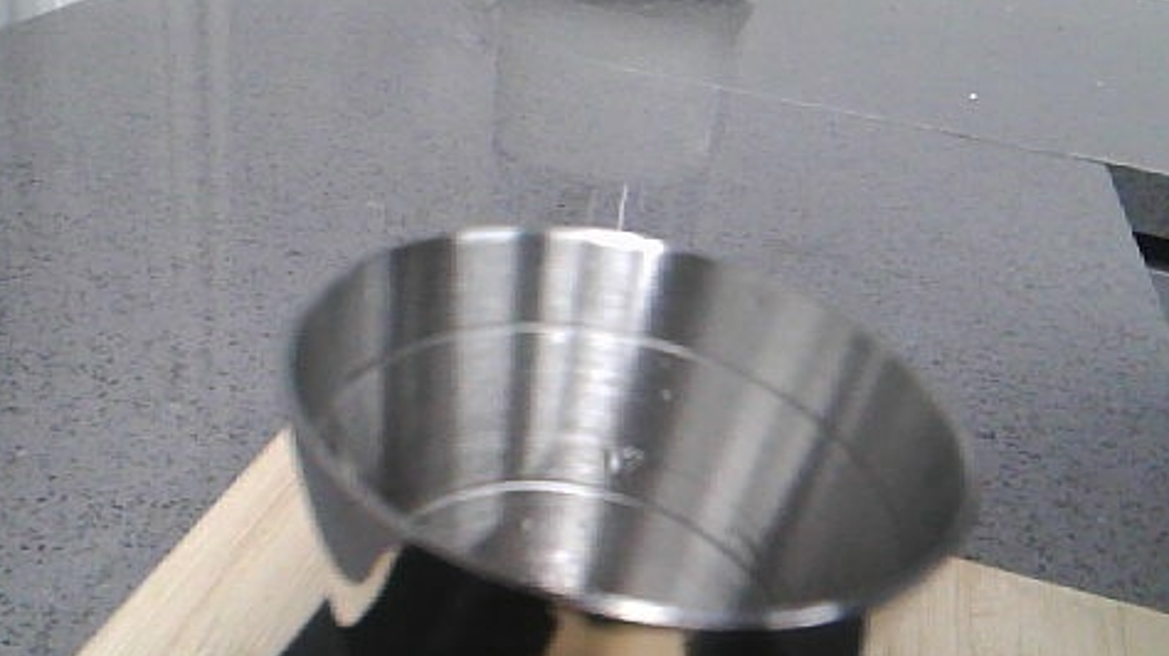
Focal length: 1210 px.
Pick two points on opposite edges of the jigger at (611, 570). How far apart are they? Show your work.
True size: about 4.8 cm
Endpoints: (336, 618), (971, 509)
Size in pixels = sqrt((971 - 336)^2 + (618 - 509)^2) = 644 px
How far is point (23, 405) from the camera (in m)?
0.381
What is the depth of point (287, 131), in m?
0.614
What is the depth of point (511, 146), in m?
0.636
